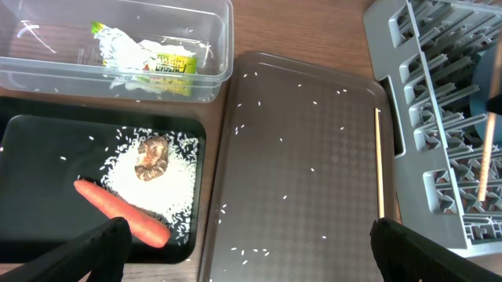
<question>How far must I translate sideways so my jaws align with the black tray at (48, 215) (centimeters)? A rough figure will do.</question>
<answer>left: 26 centimeters</answer>
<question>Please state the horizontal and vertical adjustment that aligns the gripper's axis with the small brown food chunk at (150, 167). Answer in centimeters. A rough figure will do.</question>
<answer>left: 13 centimeters and down: 11 centimeters</answer>
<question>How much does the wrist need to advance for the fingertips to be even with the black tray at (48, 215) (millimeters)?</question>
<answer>roughly 171 millimeters</answer>
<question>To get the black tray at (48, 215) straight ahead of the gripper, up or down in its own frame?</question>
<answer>down</answer>
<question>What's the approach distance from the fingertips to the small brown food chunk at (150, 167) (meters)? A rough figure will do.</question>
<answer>roughly 0.22 meters</answer>
